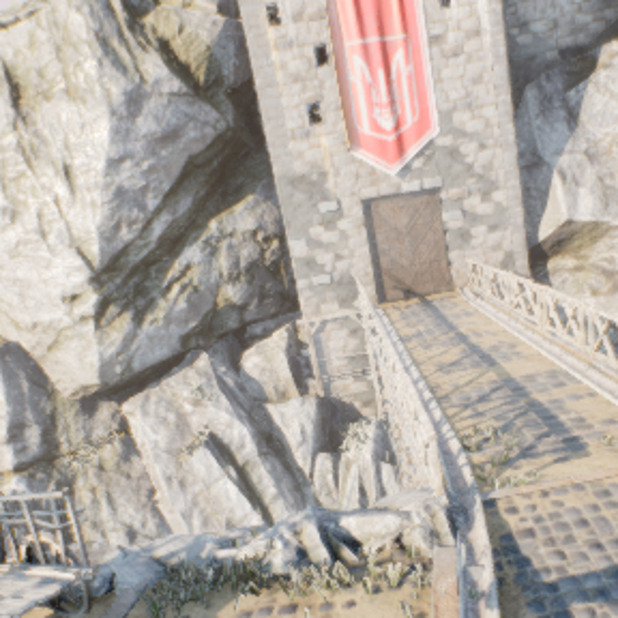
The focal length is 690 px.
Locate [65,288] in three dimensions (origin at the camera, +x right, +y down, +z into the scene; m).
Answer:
(-8.85, -0.56, 26.56)

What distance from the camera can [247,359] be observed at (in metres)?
28.2

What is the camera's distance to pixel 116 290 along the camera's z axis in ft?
87.7

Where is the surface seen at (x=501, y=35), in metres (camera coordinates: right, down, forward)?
(6.96, -9.57, 25.49)

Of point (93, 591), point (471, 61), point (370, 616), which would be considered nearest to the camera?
point (370, 616)

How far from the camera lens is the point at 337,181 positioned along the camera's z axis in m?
26.4

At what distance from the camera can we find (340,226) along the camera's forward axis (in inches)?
1048

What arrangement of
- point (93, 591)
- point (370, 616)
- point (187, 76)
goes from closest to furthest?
point (370, 616)
point (93, 591)
point (187, 76)

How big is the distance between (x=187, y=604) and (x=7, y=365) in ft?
73.0

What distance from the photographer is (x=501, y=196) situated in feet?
86.4

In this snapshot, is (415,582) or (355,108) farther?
(355,108)

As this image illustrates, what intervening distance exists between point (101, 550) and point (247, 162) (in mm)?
21016

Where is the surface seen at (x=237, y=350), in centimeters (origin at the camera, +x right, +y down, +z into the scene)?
(-288, 189, 2889)

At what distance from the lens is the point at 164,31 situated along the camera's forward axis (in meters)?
28.3

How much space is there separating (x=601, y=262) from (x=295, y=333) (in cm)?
1247

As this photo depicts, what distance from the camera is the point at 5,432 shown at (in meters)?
26.4

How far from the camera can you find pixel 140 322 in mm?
26897

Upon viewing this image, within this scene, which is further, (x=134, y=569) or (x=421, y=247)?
(x=421, y=247)

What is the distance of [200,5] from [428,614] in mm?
26728

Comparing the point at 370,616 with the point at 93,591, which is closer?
the point at 370,616

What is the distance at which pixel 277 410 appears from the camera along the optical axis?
26684mm

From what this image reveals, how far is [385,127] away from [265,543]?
19860 mm

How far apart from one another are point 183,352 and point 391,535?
67.5ft
